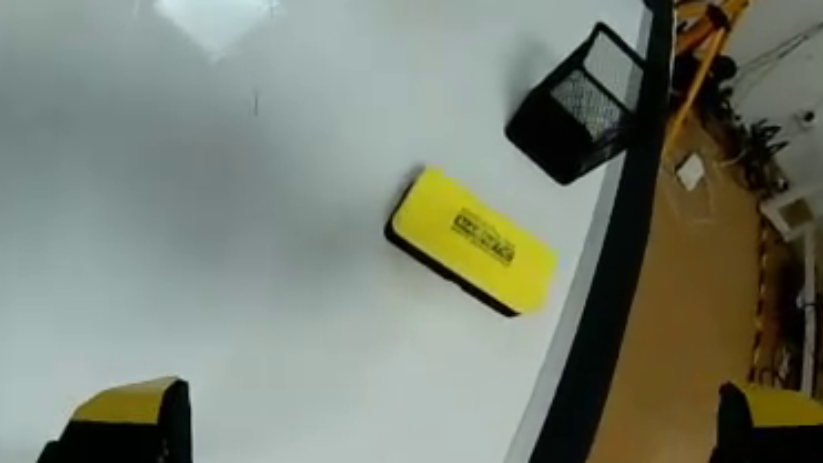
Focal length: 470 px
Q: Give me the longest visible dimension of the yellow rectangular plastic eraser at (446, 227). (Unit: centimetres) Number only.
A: 11.0
